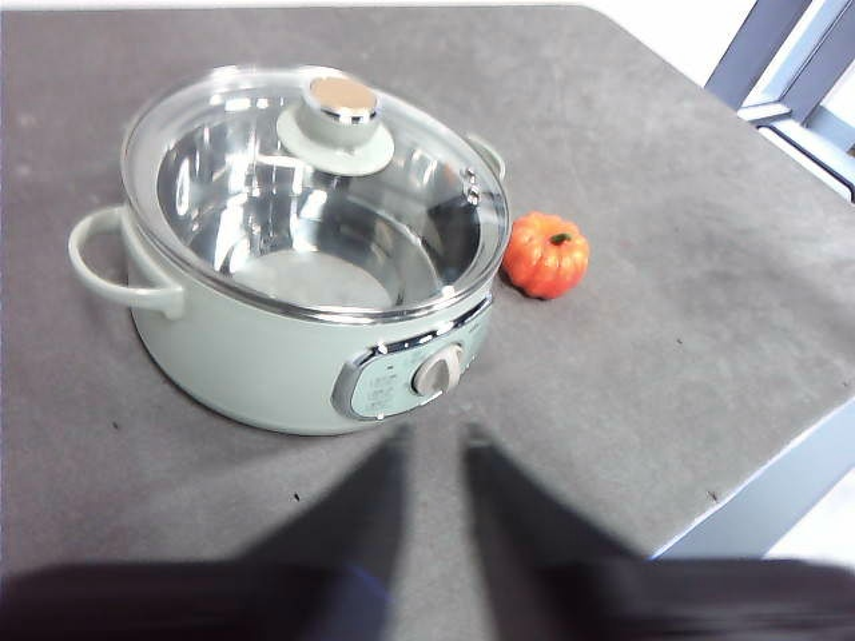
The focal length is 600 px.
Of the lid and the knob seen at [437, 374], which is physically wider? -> lid
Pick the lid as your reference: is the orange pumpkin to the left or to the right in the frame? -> right
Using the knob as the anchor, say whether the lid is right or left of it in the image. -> left
